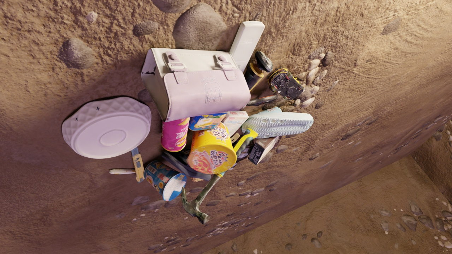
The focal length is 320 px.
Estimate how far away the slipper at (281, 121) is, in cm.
107.9
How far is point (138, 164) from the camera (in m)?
0.957
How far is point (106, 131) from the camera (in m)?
0.749
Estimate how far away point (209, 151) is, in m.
0.896
